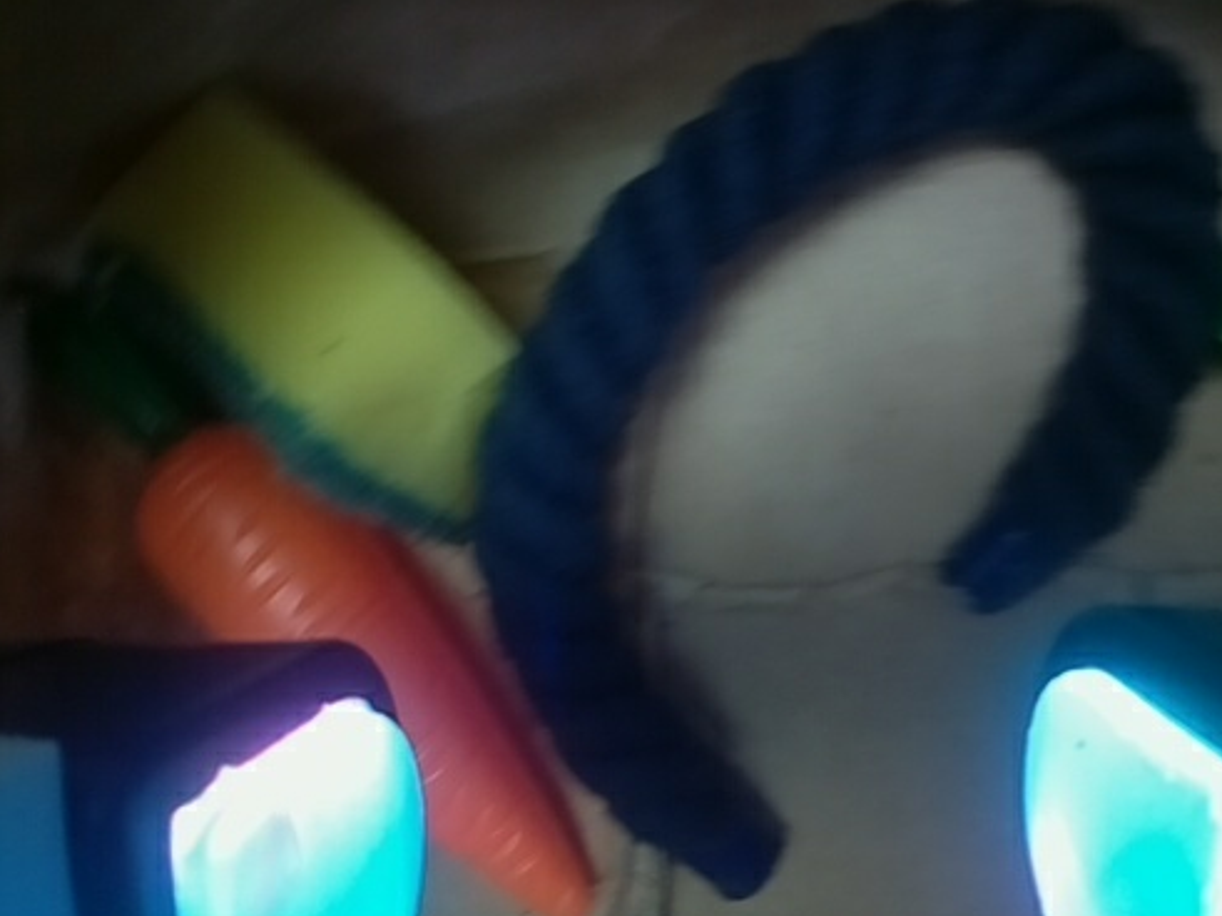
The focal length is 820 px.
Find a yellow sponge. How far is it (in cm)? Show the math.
Position in the image: (334, 337)
Edge pixels: (139, 163), (473, 457)
Size in pixels = √((473 − 139)² + (457 − 163)²) = 445 px
True size ≈ 5.8 cm
Distance = focal length × true size / size in pixels = 820 × 5.8 / 445 = 10.7 cm
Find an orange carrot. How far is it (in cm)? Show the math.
Position in the image: (262, 561)
Edge pixels: (164, 454), (580, 844)
Size in pixels = √((580 − 164)² + (844 − 454)²) = 570 px
True size ≈ 8.7 cm
Distance = focal length × true size / size in pixels = 820 × 8.7 / 570 = 12.5 cm
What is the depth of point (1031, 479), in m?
0.113
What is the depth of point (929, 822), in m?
0.123
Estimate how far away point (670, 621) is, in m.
0.129
